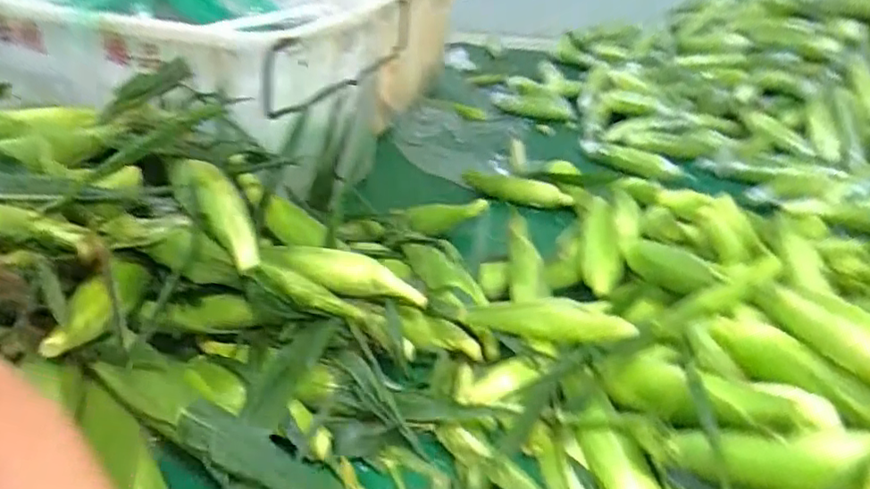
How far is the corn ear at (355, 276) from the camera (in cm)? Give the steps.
Endpoints: (262, 252), (427, 303)
Physical size ≈ 21.5 cm
Size in pixels = √((427 - 262)² + (303 - 252)²) = 173 px
Focal length ≈ 610 px
Depth = focal length · physical size / size in pixels = 610 · 21.5 / 173 = 75.8 cm
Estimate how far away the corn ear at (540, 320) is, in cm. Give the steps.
Endpoints: (475, 306), (639, 333)
Physical size ≈ 20.4 cm
Size in pixels = √((639 - 475)² + (333 - 306)²) = 166 px
Depth = focal length · physical size / size in pixels = 610 · 20.4 / 166 = 75.0 cm
